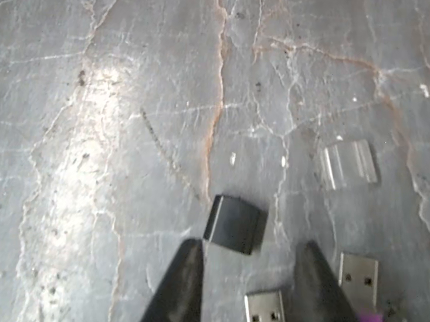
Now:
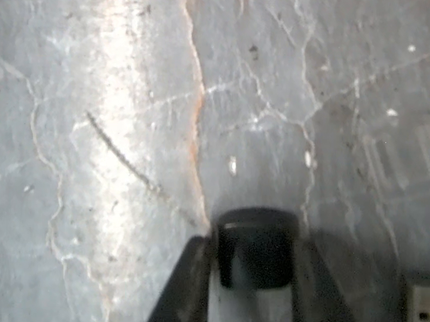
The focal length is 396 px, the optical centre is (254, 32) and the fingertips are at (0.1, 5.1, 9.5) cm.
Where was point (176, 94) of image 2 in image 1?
[203, 105]
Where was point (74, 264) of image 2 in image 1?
[104, 218]
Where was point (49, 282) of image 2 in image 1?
[80, 231]
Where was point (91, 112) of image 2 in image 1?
[144, 108]
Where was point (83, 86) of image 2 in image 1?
[143, 91]
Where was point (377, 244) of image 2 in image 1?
[322, 229]
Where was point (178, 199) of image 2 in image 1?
[191, 178]
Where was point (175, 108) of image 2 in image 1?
[201, 114]
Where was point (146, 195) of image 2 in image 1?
[169, 172]
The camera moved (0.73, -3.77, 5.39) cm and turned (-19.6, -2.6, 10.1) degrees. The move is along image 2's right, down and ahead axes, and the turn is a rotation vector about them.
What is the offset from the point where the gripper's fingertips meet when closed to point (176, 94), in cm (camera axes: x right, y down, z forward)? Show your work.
Same point in image 1: (203, 105)
Lens distortion: small
Without the rotation = (203, 105) rotated by (19.6, 2.6, -10.1) degrees = (223, -25)
Parallax in y = -25 - 94 = -119 px
Pixels from centre = -25 - 32 = -57 px
Depth = (focal length * move down - pixels from centre * move ahead) / parallax = (396 * (-3.77) - (-57) * 5.39) / (-119) = (-1492.92 - (-307.23)) / (-119) = -1185.69 / (-119) = 10.0 cm
Right of the camera = (x - centre x) * depth / focal length = (176 - 254) * 10.0 / 396 = -2.0 cm
Down from the camera = (y - centre y) * depth / focal length = (94 - 32) * 10.0 / 396 = 1.6 cm
Offset = (right, down, depth) - fingertips = (-2.0, 1.6, 10.0) - (0.1, 5.1, 9.5) = (-2.1, -3.5, 0.5) cm
Between the fingers? no
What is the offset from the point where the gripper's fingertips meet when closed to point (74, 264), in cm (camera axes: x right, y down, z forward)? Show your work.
Same point in image 1: (104, 218)
Lens distortion: small
Without the rotation = (104, 218) rotated by (19.6, 2.6, -10.1) degrees = (158, 88)
Parallax in y = 88 - 264 = -176 px
Pixels from centre = 88 - 32 = 56 px
Depth = (focal length * move down - pixels from centre * move ahead) / parallax = (396 * (-3.77) - 56 * 5.39) / (-176) = (-1492.92 - 301.84) / (-176) = -1794.76 / (-176) = 10.2 cm
Right of the camera ≈ -4.6 cm
Down from the camera ≈ 5.6 cm
Offset = (right, down, depth) - fingertips = (-4.6, 5.6, 10.2) - (0.1, 5.1, 9.5) = (-4.7, 0.5, 0.7) cm
Between the fingers? maybe
